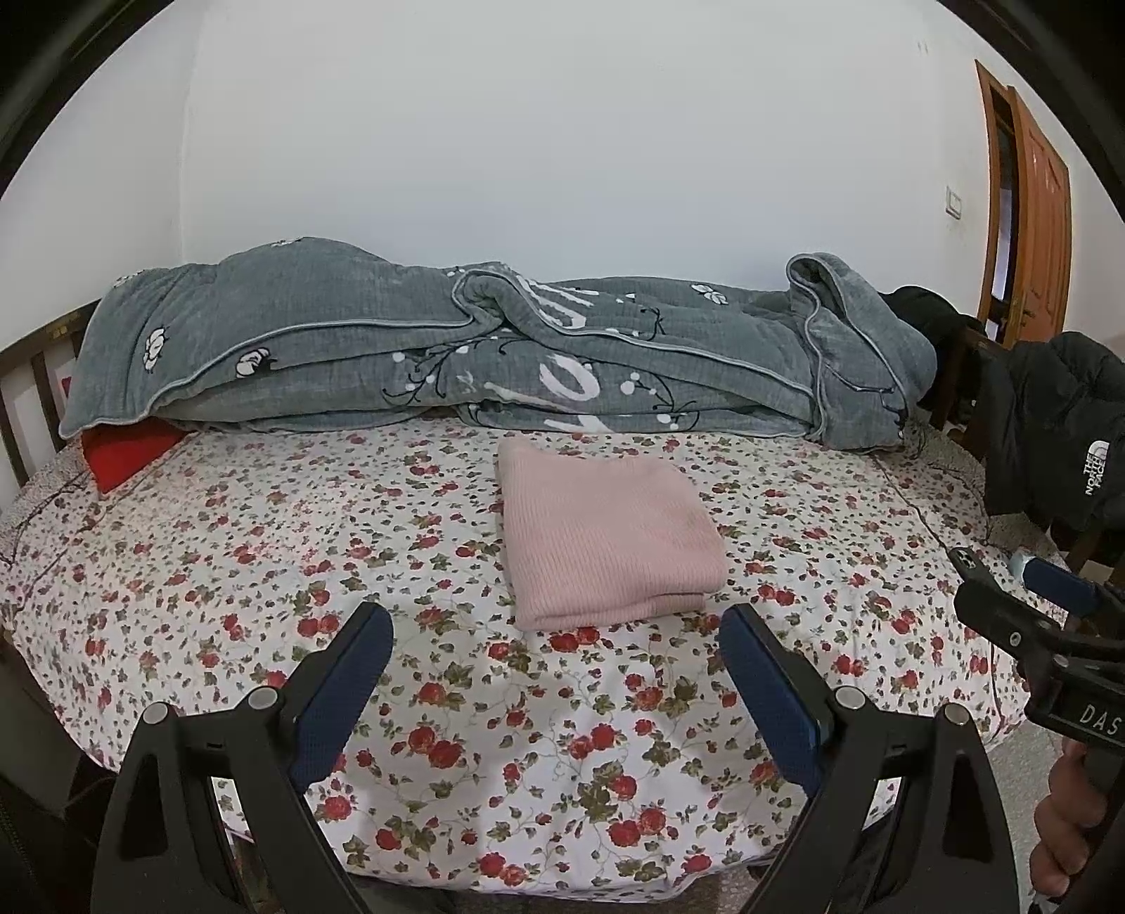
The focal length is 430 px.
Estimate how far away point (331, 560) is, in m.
0.396
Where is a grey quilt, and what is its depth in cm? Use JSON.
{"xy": [493, 352], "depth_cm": 62.2}
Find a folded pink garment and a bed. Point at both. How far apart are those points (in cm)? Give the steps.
Folded pink garment: pixel (605, 531), depth ~ 37.4 cm
Bed: pixel (211, 563), depth ~ 37.2 cm
Gap in the image plane ~ 43.5 cm
Depth gap = 37.4 - 37.2 = 0.2 cm
Total distance = sqrt(gap in the image plane**2 + depth gap**2) = sqrt(43.5**2 + 0.2**2) = 43.5 cm
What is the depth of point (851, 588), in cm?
36.0
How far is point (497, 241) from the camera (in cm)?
81.3
